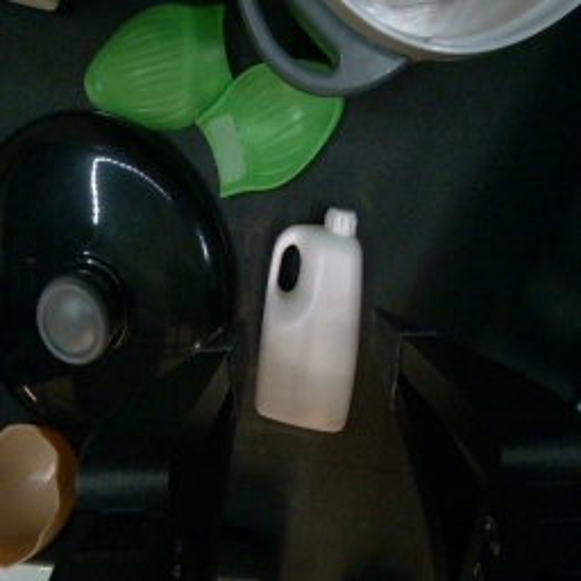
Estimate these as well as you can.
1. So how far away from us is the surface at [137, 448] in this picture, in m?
0.072
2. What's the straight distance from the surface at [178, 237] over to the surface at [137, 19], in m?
0.063
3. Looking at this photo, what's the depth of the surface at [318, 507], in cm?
19.1
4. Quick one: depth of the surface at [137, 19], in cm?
13.4
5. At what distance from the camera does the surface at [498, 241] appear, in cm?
16.1
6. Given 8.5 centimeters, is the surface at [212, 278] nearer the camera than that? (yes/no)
no
